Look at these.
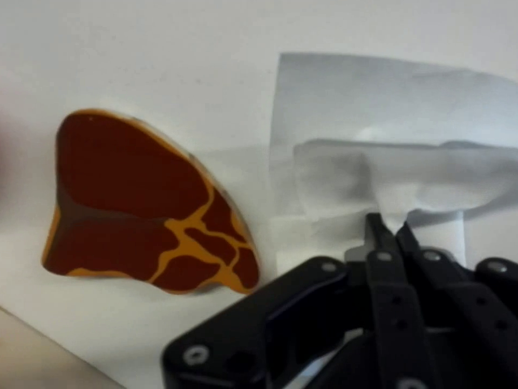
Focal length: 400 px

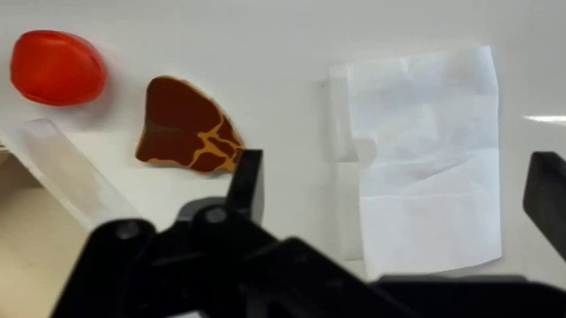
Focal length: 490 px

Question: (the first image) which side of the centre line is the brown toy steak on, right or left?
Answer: left

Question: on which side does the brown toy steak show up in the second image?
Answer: left

